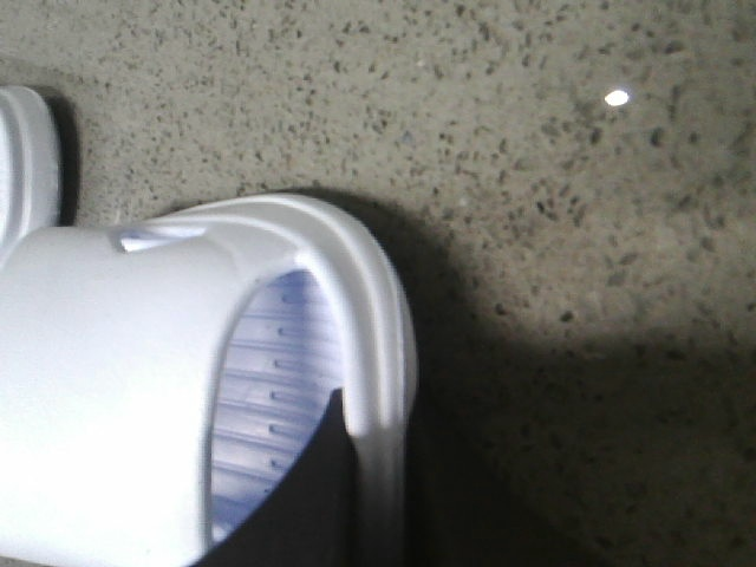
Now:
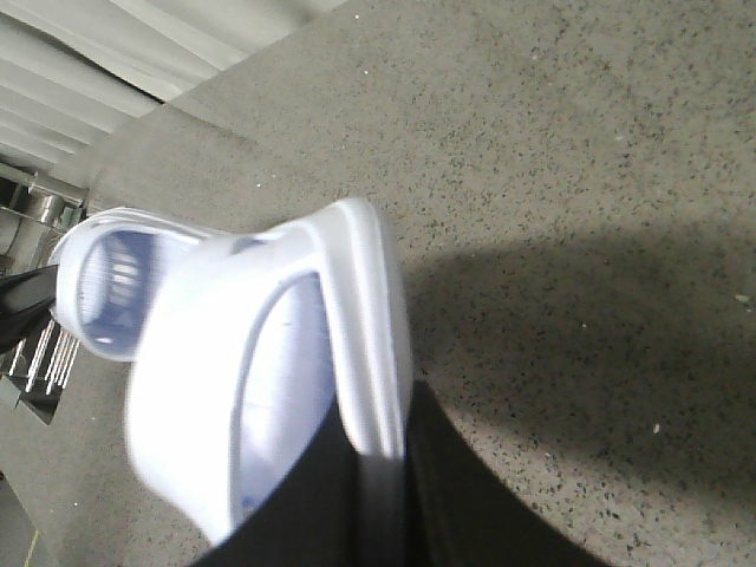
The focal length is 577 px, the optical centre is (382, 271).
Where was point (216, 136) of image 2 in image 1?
out of view
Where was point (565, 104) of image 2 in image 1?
out of view
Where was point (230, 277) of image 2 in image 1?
moved
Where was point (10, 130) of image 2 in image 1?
out of view
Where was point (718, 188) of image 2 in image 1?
out of view
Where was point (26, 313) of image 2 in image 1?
out of view
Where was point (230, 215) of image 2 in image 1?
out of view
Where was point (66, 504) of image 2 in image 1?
out of view
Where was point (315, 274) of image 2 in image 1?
moved
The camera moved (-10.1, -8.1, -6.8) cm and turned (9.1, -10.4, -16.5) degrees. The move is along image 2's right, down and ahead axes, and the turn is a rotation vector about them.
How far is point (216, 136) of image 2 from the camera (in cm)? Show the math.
Match in image 1: out of view, so can't triangulate
Depth ~ 72.8 cm
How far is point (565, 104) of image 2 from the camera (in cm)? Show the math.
Match in image 1: out of view, so can't triangulate
Depth ~ 33.0 cm
